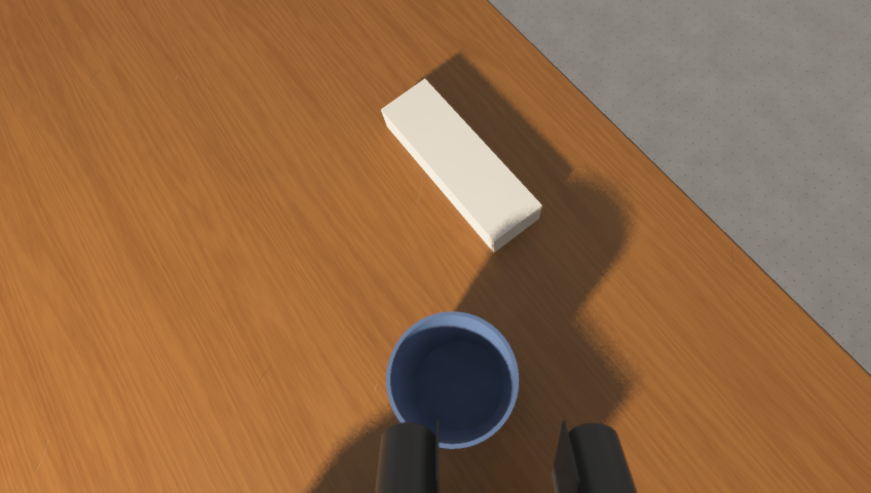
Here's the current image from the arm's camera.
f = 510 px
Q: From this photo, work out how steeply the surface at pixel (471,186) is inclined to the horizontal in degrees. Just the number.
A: 0
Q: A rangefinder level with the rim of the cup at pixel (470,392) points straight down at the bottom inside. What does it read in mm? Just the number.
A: 45
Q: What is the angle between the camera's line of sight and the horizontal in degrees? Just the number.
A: 71
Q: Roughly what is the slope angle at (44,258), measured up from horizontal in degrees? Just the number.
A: 0
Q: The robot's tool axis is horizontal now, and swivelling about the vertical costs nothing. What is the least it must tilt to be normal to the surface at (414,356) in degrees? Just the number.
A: 5
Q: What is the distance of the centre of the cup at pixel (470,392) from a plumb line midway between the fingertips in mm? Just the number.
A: 25
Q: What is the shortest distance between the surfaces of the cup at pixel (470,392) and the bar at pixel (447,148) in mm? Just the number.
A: 42
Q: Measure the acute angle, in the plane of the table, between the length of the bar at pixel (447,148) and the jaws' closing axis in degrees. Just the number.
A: 53
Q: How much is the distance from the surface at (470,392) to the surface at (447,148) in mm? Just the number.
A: 115
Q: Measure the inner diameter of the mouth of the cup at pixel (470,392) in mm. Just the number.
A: 45
